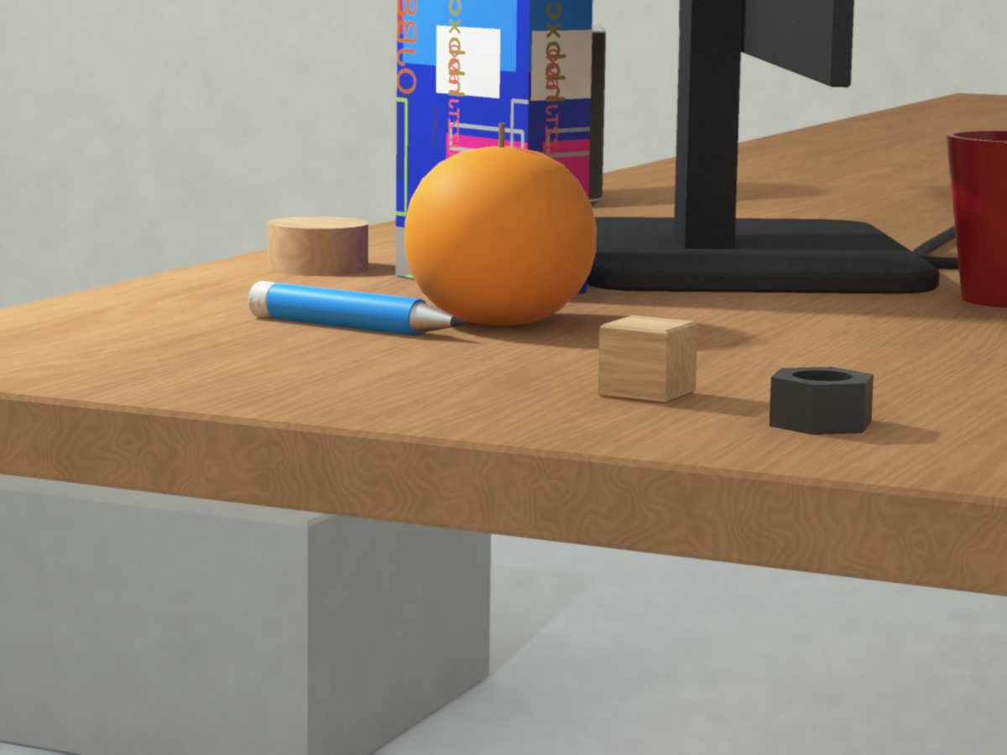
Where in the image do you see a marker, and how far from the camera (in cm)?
(347, 309), 101.4 cm

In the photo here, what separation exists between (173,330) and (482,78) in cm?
20.1

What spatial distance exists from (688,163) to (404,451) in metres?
0.44

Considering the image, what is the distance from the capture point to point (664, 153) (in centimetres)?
386.9

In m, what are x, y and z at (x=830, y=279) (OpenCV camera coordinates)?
(0.152, -0.046, 1.140)

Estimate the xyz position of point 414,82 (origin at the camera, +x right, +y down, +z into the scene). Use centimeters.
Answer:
(-4.2, -13.9, 115.0)

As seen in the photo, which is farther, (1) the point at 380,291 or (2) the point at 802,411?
(1) the point at 380,291

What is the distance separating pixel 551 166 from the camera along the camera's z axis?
1014 millimetres

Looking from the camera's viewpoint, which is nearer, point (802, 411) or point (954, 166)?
point (802, 411)

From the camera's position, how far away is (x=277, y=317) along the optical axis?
3.408ft

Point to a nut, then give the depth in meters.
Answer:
[821, 400], 0.817 meters

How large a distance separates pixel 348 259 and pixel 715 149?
190 mm

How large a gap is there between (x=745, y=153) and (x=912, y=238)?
51.8cm

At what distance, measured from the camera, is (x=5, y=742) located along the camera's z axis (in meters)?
2.41

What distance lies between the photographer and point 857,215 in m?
1.47

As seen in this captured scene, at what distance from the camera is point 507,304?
3.299 ft

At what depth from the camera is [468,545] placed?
8.414ft

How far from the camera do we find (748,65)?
3.86m

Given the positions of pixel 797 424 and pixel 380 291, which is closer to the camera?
pixel 797 424
